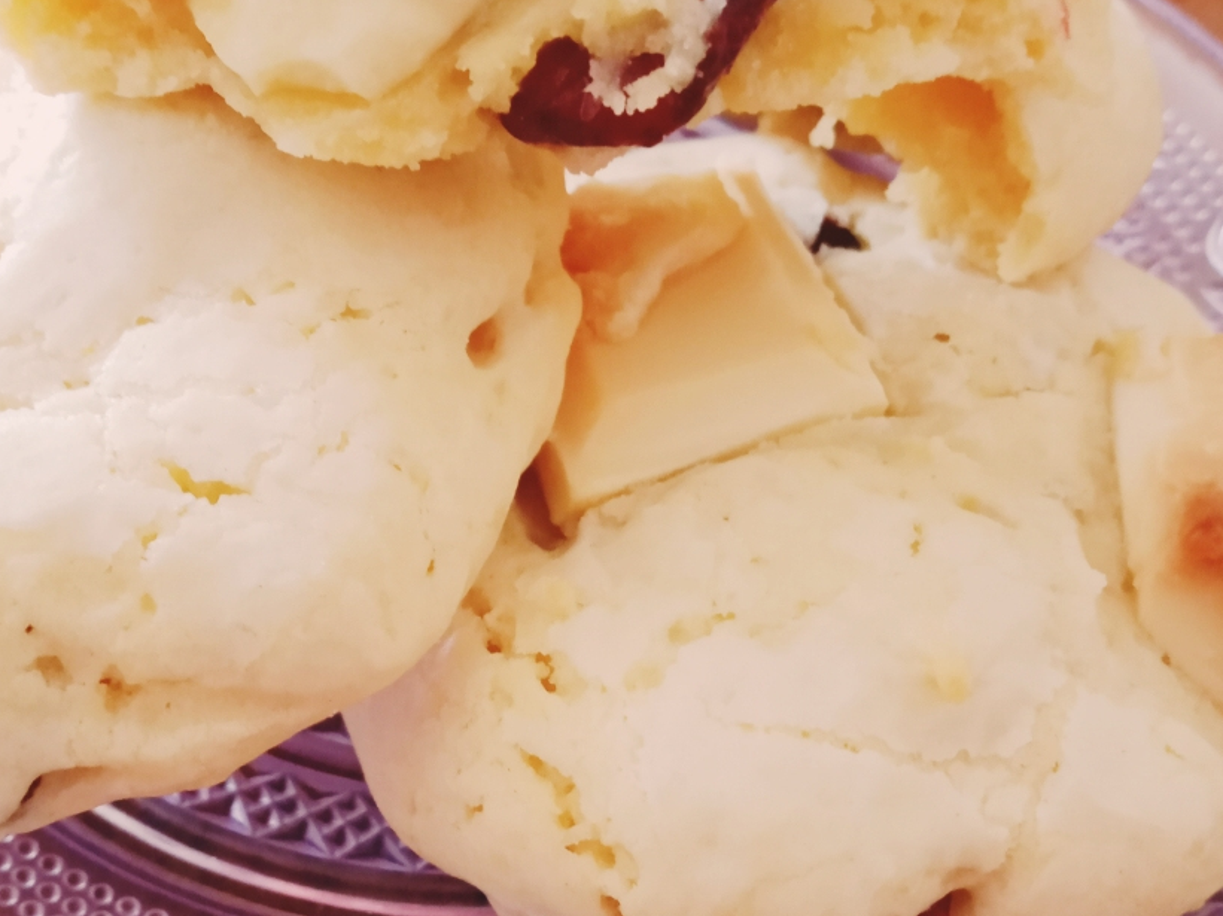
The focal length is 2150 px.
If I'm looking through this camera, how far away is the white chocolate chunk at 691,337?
5.8 in
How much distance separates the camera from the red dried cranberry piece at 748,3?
5.1 in
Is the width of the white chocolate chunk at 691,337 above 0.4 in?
Yep
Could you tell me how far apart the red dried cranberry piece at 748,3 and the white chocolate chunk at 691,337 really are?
1.0 in
